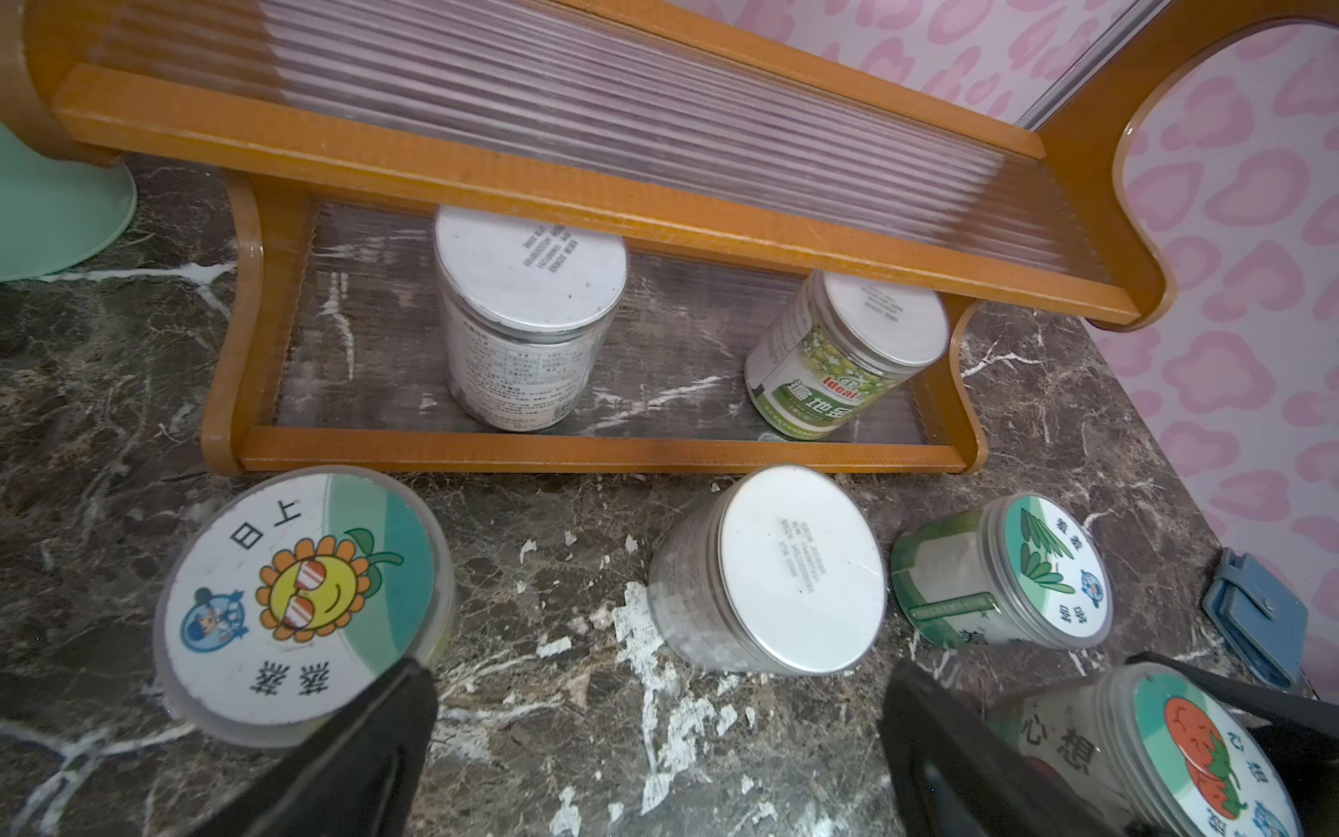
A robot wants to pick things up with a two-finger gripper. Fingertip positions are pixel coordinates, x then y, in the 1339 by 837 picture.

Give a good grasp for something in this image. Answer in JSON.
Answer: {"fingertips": [[978, 501], [1039, 656]]}

